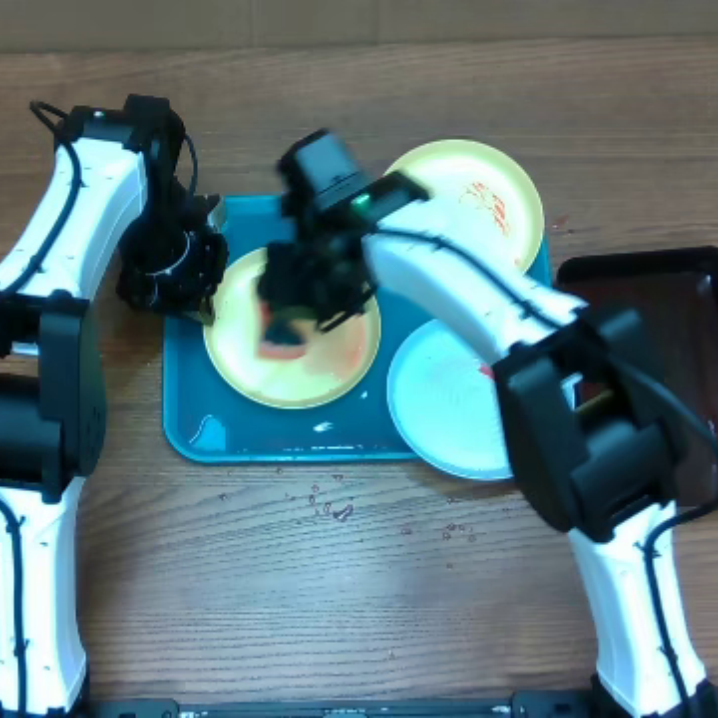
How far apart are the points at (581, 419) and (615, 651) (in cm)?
20.0
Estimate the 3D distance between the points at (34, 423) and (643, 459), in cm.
37.5
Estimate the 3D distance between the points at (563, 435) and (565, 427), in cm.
0.5
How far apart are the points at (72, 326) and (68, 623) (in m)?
0.257
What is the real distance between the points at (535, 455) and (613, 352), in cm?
7.5
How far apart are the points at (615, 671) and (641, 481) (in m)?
0.190
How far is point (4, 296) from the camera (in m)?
0.567
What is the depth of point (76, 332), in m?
0.547
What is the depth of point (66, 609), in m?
0.671
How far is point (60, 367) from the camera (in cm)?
55.6
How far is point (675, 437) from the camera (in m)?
0.553
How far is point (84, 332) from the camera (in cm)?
55.5
